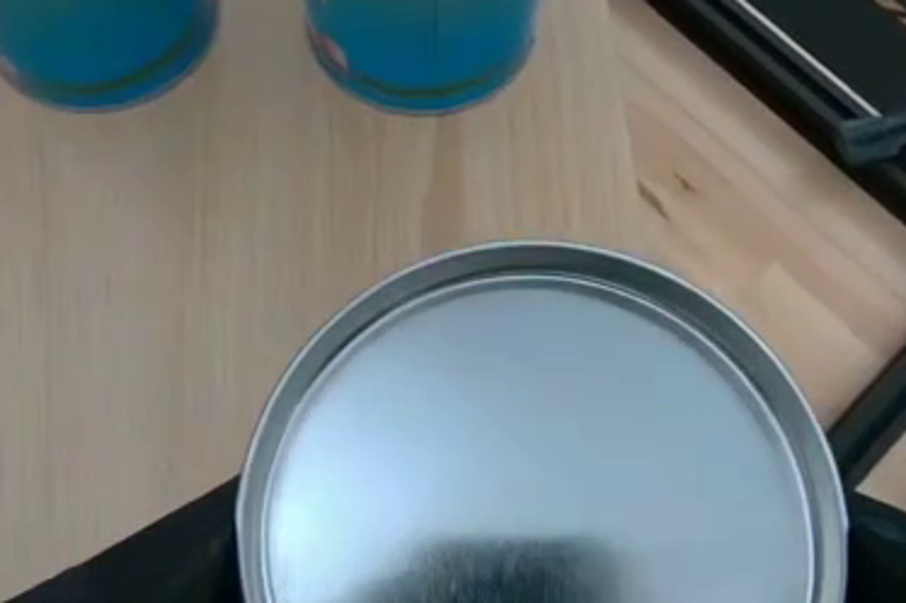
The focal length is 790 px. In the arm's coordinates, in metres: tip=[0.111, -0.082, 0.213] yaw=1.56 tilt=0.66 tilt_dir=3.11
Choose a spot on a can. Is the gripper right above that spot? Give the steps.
Can: pixel (541, 517)
Going straight down, the gripper lands at: (536, 497)
Gap right in the picture ~ -0.001 m
Gap up in the picture ~ -0.004 m
Picture right, in the arm's axes = (cos(yaw), sin(yaw)) = (cos(1.56), sin(1.56)) = (0.011, 1.000)
Picture up, in the arm's axes = (-sin(yaw), cos(yaw)) = (-1.000, 0.011)
Move = gap right * picture right + gap up * picture up = -0.001 * (0.011, 1.000) + (-0.004) * (-1.000, 0.011) = (0.004, -0.001) m
Target = tip + move = (0.111, -0.082) + (0.004, -0.001) = (0.115, -0.083) m
Length of the move = sqrt(0.004**2 + (-0.001)**2) = 0.004 m
Lined up (within 0.02 m)? 0.004 < 0.02, so yes
